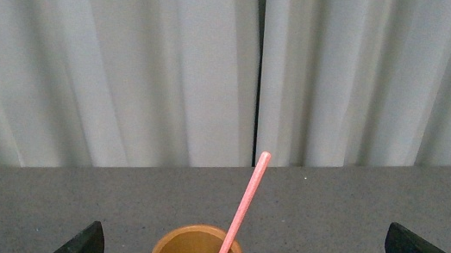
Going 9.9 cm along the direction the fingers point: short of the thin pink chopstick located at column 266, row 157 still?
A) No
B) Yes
B)
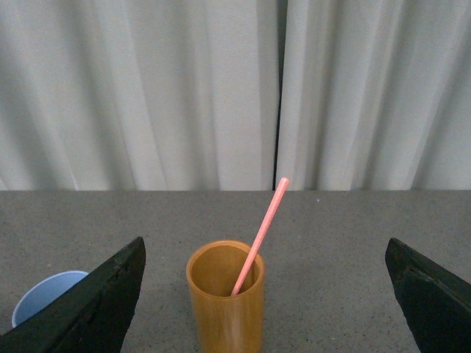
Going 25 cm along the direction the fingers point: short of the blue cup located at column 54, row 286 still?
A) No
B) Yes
A)
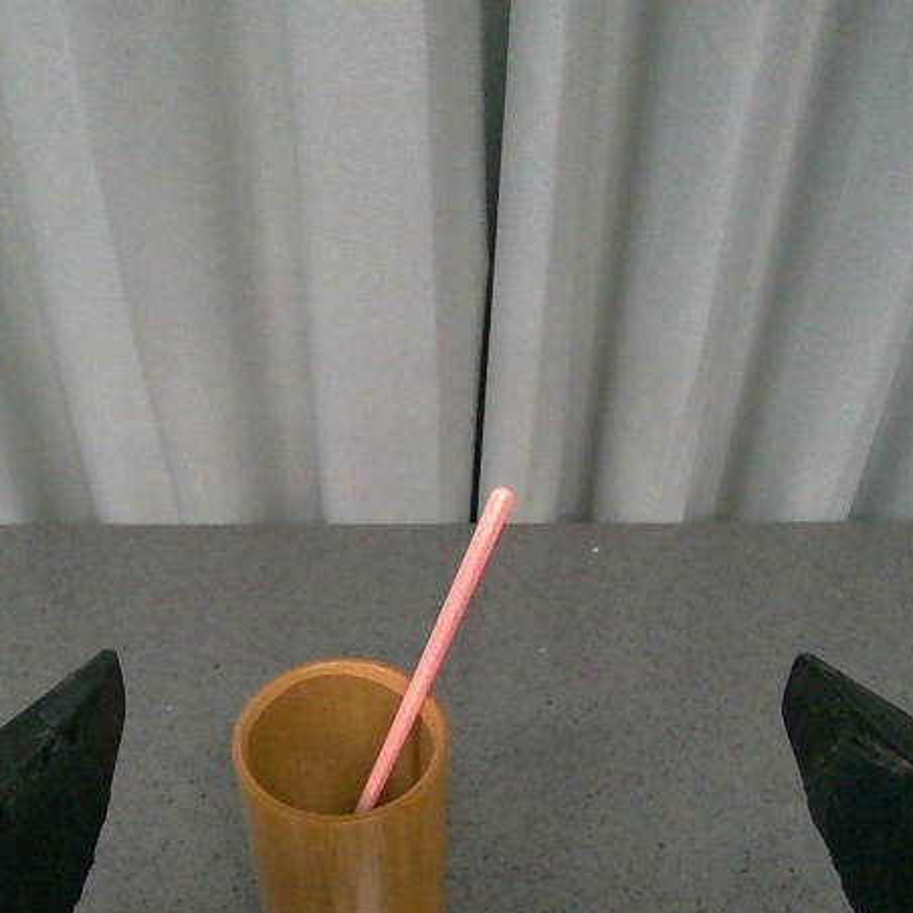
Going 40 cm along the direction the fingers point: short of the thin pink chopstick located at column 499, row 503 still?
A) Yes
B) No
B)
